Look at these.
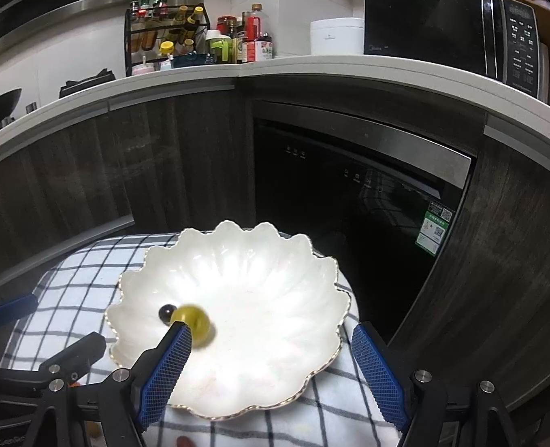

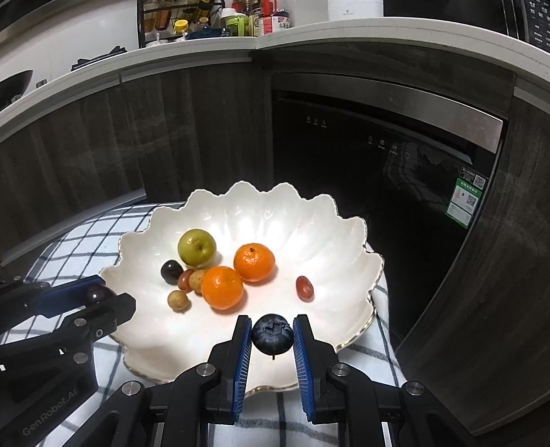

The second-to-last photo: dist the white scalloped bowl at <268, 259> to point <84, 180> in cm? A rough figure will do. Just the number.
56
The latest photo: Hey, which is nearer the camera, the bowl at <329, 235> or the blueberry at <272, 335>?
blueberry
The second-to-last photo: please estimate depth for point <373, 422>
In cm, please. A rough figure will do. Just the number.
18
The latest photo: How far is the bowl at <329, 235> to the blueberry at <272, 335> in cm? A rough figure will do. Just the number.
20
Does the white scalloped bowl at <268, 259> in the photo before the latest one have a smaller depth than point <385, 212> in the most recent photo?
yes
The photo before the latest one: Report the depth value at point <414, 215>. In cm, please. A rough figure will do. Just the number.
37
